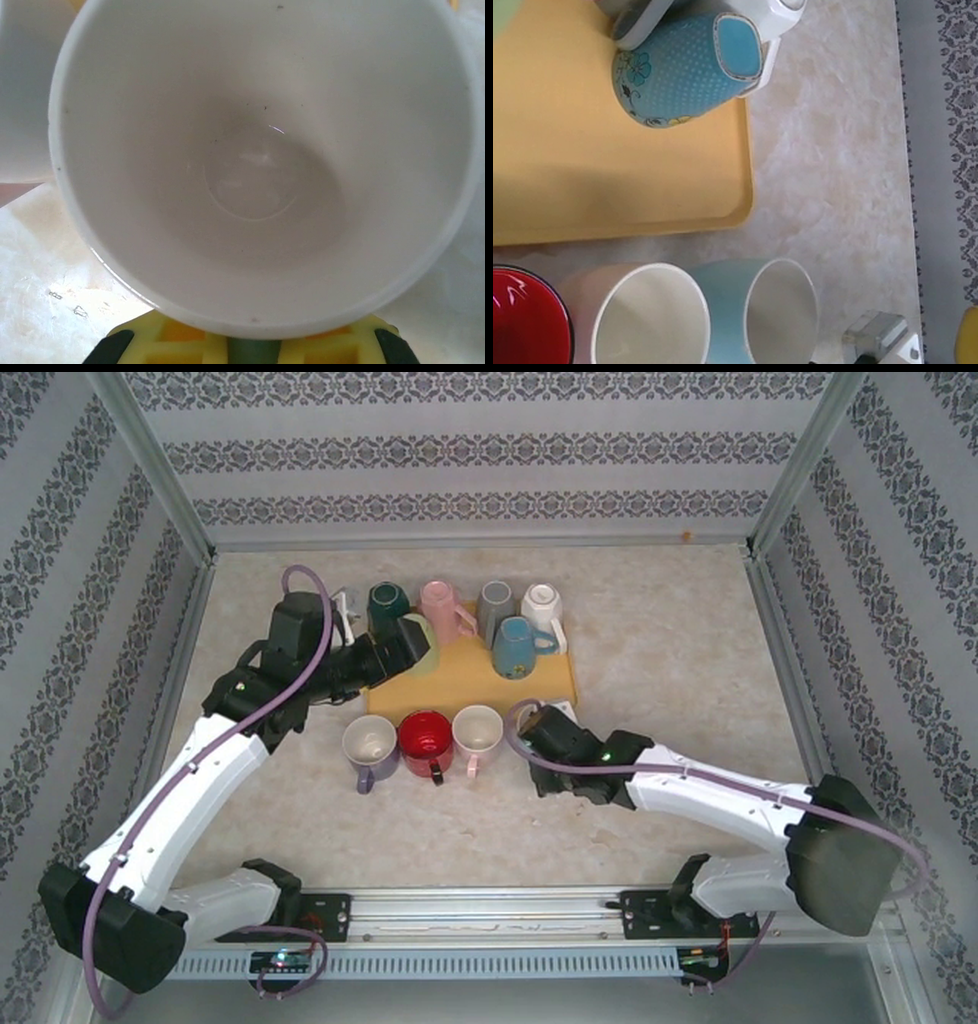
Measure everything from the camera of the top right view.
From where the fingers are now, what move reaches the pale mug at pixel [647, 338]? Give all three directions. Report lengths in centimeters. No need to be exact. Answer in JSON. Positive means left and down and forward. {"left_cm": 4, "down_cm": 17, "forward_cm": 16}
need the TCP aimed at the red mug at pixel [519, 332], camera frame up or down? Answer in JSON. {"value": "down"}
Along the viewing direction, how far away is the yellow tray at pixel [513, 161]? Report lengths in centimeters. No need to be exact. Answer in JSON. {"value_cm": 32}
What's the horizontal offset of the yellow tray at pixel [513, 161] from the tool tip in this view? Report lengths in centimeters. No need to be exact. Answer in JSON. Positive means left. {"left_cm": 14}
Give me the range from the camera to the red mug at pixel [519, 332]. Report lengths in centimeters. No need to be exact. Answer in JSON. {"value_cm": 28}
